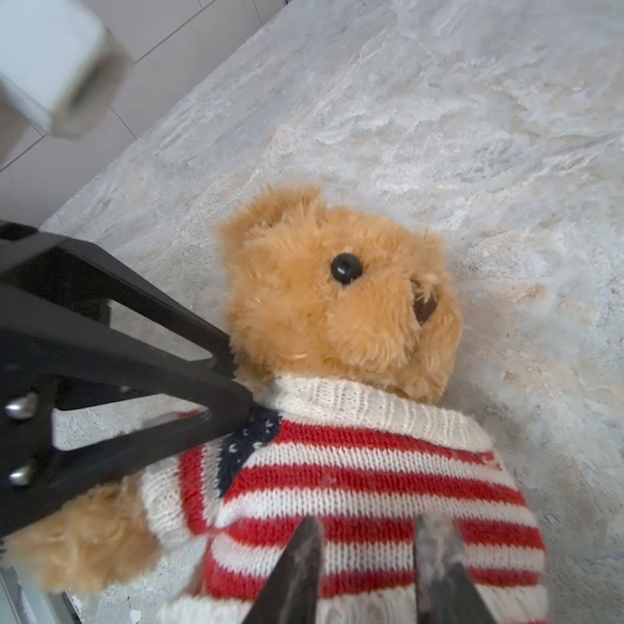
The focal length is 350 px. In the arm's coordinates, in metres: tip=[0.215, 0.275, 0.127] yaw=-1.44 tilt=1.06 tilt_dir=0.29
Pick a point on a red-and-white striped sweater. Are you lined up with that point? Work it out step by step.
Red-and-white striped sweater: pixel (360, 458)
Spot straight below the gripper: (369, 541)
Gap right in the picture: about -0.003 m
Gap up in the picture: about 0.024 m
Picture right, in the arm's axes = (cos(yaw), sin(yaw)) = (cos(-1.44), sin(-1.44)) = (0.130, -0.991)
Picture up, in the arm's axes = (-sin(yaw), cos(yaw)) = (0.991, 0.130)
Move = gap right * picture right + gap up * picture up = -0.003 * (0.130, -0.991) + 0.024 * (0.991, 0.130) = (0.023, 0.006) m
Goal = tip + move = (0.215, 0.275) + (0.023, 0.006) = (0.238, 0.281) m
Length of the move = sqrt(0.023^2 + 0.006^2) = 0.024 m
Lined up (within 0.02 m)? 0.024 >= 0.02, so no
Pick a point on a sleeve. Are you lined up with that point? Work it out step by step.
Sleeve: pixel (183, 484)
Spot straight below the gripper: (369, 541)
Gap right in the picture: about -0.068 m
Gap up in the picture: about 0.018 m
Picture right, in the arm's axes = (cos(yaw), sin(yaw)) = (cos(-1.44), sin(-1.44)) = (0.130, -0.991)
Picture up, in the arm's axes = (-sin(yaw), cos(yaw)) = (0.991, 0.130)
Move = gap right * picture right + gap up * picture up = -0.068 * (0.130, -0.991) + 0.018 * (0.991, 0.130) = (0.009, 0.070) m
Goal = tip + move = (0.215, 0.275) + (0.009, 0.070) = (0.224, 0.345) m
Length of the move = sqrt(0.009^2 + 0.070^2) = 0.071 m
Lined up (within 0.02 m)? 0.071 >= 0.02, so no
